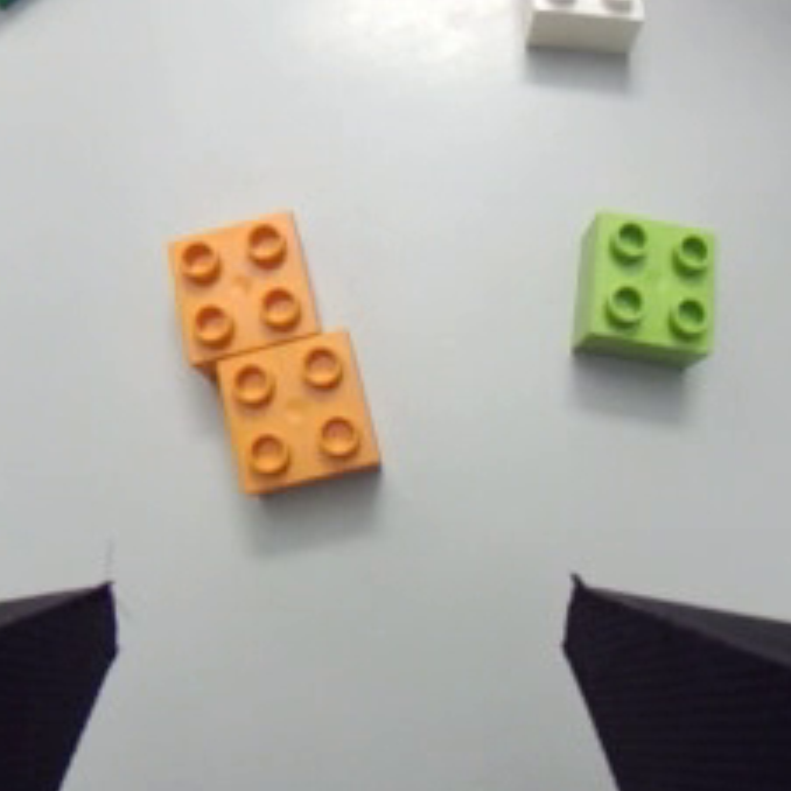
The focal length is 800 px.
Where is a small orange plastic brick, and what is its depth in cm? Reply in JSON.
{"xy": [288, 386], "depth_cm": 17.8}
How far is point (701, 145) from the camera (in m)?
0.20
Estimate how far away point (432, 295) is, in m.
0.20
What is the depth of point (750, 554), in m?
0.18
